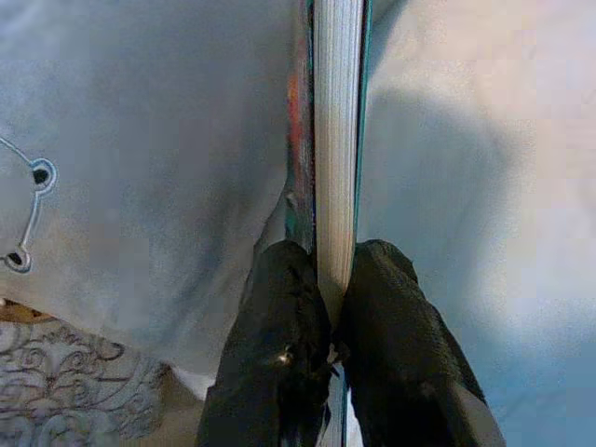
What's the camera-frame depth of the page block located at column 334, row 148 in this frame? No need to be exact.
70 mm.
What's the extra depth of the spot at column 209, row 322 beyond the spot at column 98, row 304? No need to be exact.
40 mm.
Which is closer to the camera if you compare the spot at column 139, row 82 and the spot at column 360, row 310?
The spot at column 360, row 310.
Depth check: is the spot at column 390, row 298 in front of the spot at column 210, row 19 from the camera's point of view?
Yes.
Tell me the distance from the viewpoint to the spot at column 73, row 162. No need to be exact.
205 mm.
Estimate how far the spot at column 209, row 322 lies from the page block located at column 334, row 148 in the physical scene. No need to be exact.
222 mm.
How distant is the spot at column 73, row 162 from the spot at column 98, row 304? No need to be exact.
83 mm.
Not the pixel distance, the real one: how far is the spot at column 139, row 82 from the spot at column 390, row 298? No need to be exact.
198 mm.
